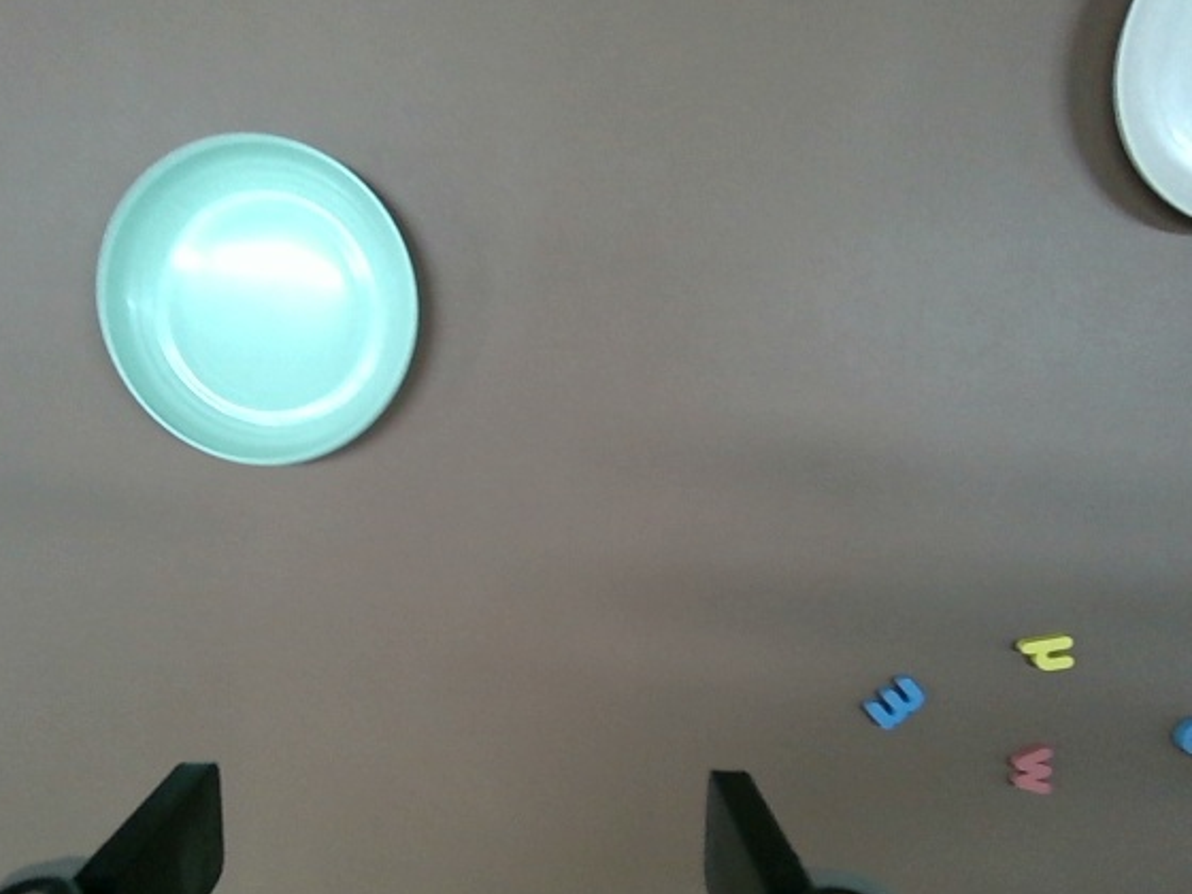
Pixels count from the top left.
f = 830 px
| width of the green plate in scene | 20.1cm |
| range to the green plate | 52.8cm |
